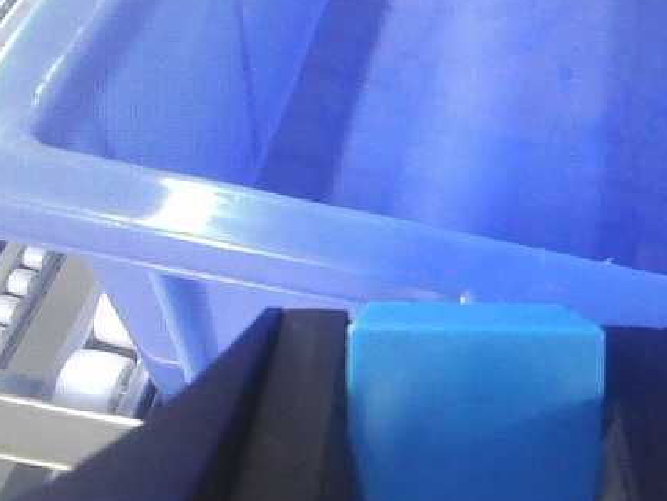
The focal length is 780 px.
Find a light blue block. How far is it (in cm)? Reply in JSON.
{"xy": [474, 416], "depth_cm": 10.1}
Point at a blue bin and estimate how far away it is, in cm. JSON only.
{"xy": [637, 95], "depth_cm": 46.1}
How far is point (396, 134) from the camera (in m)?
0.412
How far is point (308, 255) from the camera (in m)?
0.172
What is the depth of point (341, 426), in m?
0.097
